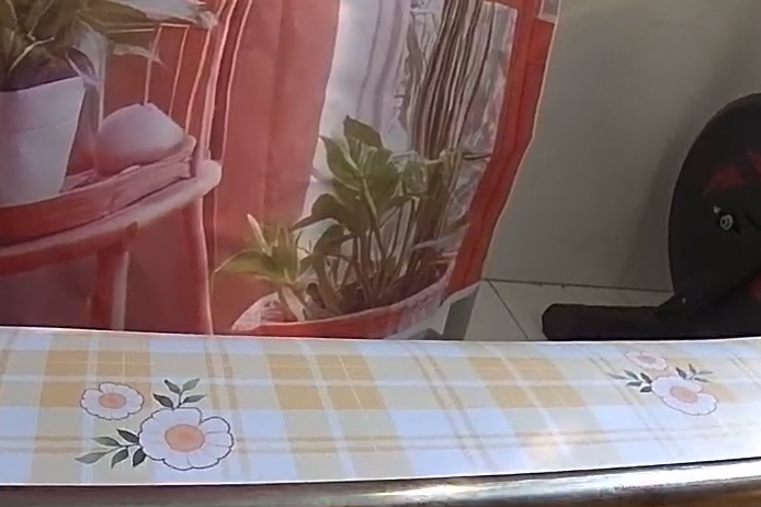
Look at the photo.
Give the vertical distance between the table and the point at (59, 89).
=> Its height is 6.2 centimeters.
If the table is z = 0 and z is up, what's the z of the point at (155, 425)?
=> Its height is 0.0 centimeters.
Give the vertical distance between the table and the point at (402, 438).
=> Its height is 0.0 centimeters.
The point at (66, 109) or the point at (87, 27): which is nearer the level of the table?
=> The point at (66, 109) is lower.
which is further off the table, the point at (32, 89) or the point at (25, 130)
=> The point at (32, 89) is higher.
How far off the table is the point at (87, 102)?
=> Its height is 4.9 centimeters.
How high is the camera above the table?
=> It's 21.6 centimeters up.
